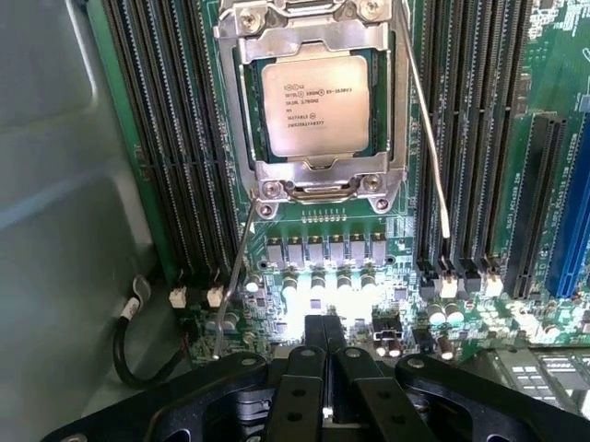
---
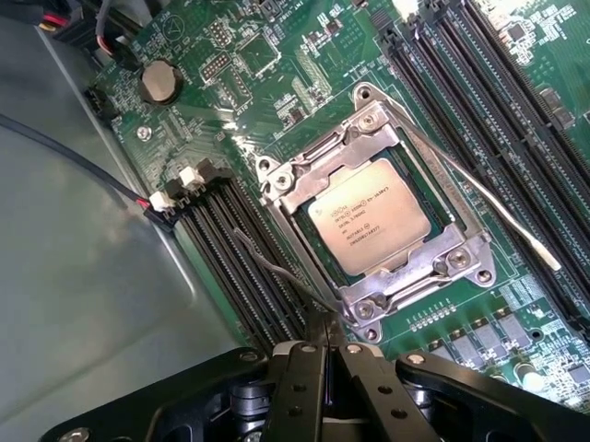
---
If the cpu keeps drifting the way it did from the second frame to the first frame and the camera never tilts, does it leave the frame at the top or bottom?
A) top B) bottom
A
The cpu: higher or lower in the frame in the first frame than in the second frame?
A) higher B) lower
A
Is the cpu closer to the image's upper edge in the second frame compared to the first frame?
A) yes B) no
B
